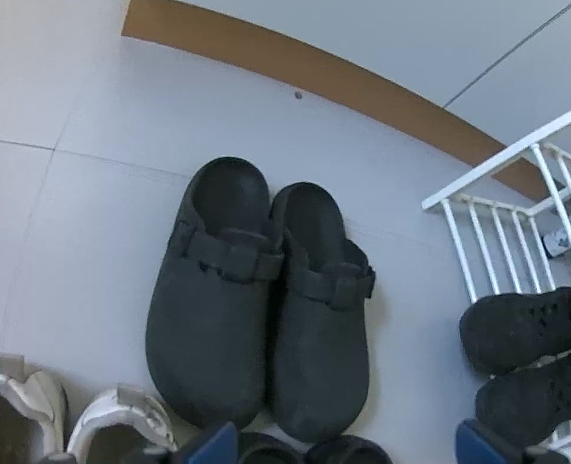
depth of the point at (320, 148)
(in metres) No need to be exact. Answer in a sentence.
The depth of the point at (320, 148) is 0.56m.
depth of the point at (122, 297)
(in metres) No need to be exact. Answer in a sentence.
The depth of the point at (122, 297) is 0.38m.
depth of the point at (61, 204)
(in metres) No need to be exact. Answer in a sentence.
The depth of the point at (61, 204) is 0.39m.
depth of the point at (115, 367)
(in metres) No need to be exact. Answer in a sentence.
The depth of the point at (115, 367) is 0.35m.
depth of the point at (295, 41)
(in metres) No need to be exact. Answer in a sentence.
The depth of the point at (295, 41) is 0.53m.
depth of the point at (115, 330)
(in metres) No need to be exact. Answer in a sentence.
The depth of the point at (115, 330) is 0.36m.
